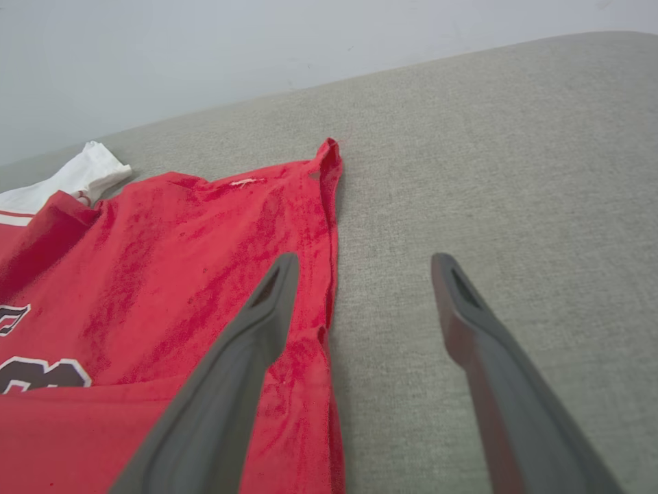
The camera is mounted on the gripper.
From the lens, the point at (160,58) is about 543 millimetres away.
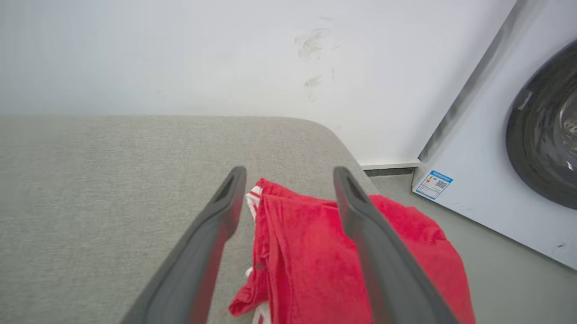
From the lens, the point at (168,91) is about 501 millimetres away.
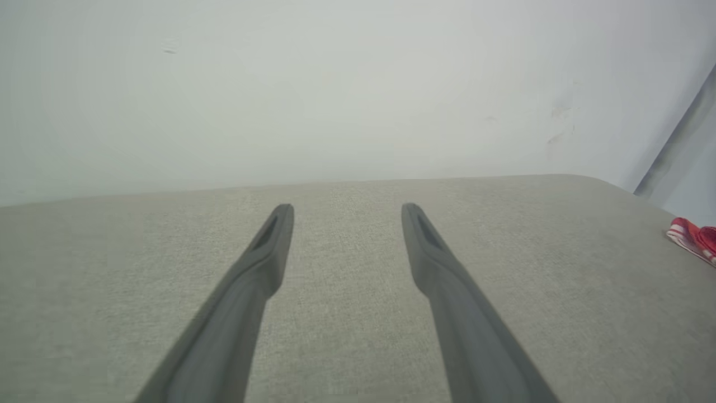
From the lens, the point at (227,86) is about 467 millimetres away.
